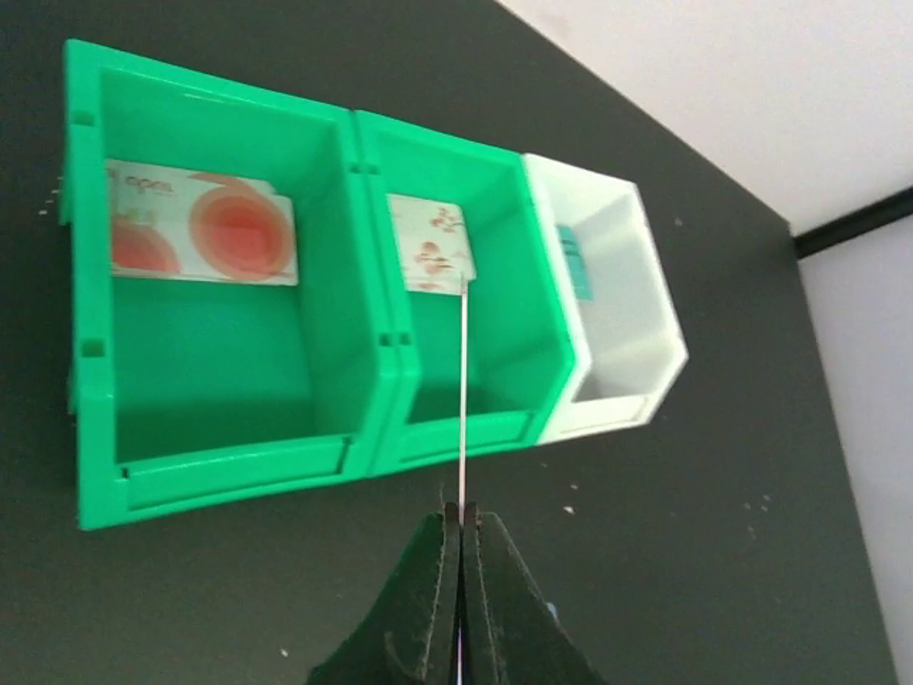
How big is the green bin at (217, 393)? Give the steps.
Physical size ~ 18.0 cm
Edge pixels: (222, 81), (244, 495)
Apparent size = sqrt((244 - 222)**2 + (495 - 81)**2) = 415 px
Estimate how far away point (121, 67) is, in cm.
21.8
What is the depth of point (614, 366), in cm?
43.6
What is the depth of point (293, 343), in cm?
30.9
